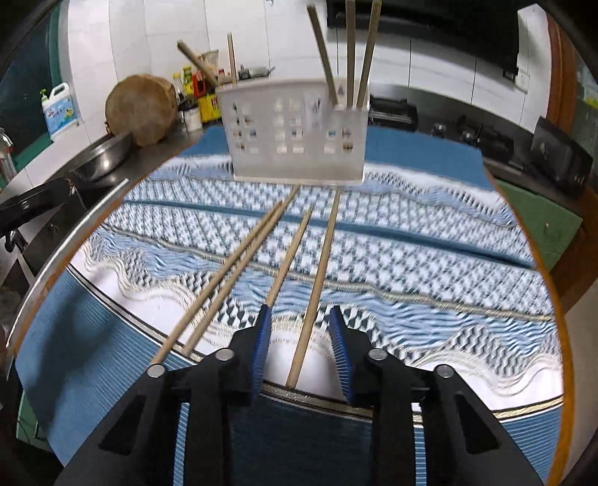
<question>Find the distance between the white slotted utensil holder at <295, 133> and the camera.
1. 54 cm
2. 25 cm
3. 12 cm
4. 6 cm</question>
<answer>2</answer>
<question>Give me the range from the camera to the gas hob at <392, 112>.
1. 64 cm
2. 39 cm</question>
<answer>1</answer>
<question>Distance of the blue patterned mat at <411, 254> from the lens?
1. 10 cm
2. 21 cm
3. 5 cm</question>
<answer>2</answer>
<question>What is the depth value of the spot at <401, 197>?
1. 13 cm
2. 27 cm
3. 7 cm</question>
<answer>2</answer>
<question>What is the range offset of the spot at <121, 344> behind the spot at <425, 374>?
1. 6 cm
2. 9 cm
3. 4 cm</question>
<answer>2</answer>
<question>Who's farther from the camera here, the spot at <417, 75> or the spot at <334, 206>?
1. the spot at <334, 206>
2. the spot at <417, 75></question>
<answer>2</answer>
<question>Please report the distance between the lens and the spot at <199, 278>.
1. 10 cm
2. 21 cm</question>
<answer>2</answer>
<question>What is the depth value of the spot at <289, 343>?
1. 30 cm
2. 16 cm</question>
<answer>2</answer>
